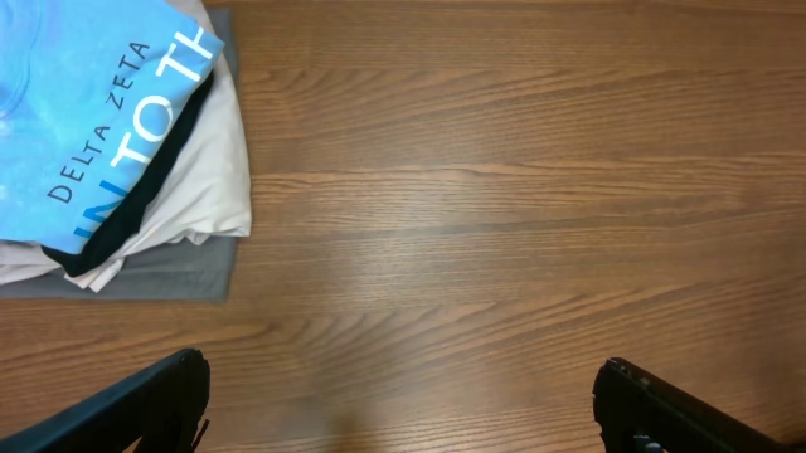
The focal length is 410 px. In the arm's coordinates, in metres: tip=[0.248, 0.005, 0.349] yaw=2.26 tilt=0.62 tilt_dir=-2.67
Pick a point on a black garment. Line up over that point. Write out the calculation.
Black garment: at (119, 227)
Going straight down, the gripper lands at: (354, 304)
Gap right in the picture ≈ -0.210 m
Gap up in the picture ≈ 0.069 m
Picture right, in the arm's axes = (cos(yaw), sin(yaw)) = (cos(2.26), sin(2.26)) = (-0.636, 0.772)
Picture up, in the arm's axes = (-sin(yaw), cos(yaw)) = (-0.772, -0.636)
Move = gap right × picture right + gap up × picture up = -0.210 × (-0.636, 0.772) + 0.069 × (-0.772, -0.636) = (0.080, -0.206) m
Goal = tip + move = (0.248, 0.005) + (0.080, -0.206) = (0.328, -0.201) m
Distance to move = √(0.080² + (-0.206)²) = 0.221 m
Lined up before the move (within 0.02 m)? 0.221 ≥ 0.02, so no
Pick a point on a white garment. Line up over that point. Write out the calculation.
White garment: at (199, 208)
Going straight down, the gripper lands at: (354, 304)
Gap right in the picture ≈ -0.148 m
Gap up in the picture ≈ 0.091 m
Picture right, in the arm's axes = (cos(yaw), sin(yaw)) = (cos(2.26), sin(2.26)) = (-0.636, 0.772)
Picture up, in the arm's axes = (-sin(yaw), cos(yaw)) = (-0.772, -0.636)
Move = gap right × picture right + gap up × picture up = -0.148 × (-0.636, 0.772) + 0.091 × (-0.772, -0.636) = (0.024, -0.172) m
Goal = tip + move = (0.248, 0.005) + (0.024, -0.172) = (0.272, -0.167) m
Distance to move = √(0.024² + (-0.172)²) = 0.174 m
Lined up before the move (within 0.02 m)? 0.174 ≥ 0.02, so no
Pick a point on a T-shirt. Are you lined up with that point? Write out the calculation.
T-shirt: at (107, 61)
Going straight down, the gripper lands at: (354, 304)
Gap right in the picture ≈ -0.204 m
Gap up in the picture ≈ 0.195 m
Picture right, in the arm's axes = (cos(yaw), sin(yaw)) = (cos(2.26), sin(2.26)) = (-0.636, 0.772)
Picture up, in the arm's axes = (-sin(yaw), cos(yaw)) = (-0.772, -0.636)
Move = gap right × picture right + gap up × picture up = -0.204 × (-0.636, 0.772) + 0.195 × (-0.772, -0.636) = (-0.021, -0.282) m
Goal = tip + move = (0.248, 0.005) + (-0.021, -0.282) = (0.227, -0.277) m
Distance to move = √((-0.021)² + (-0.282)²) = 0.283 m
Lined up (within 0.02 m)? 0.283 ≥ 0.02, so no
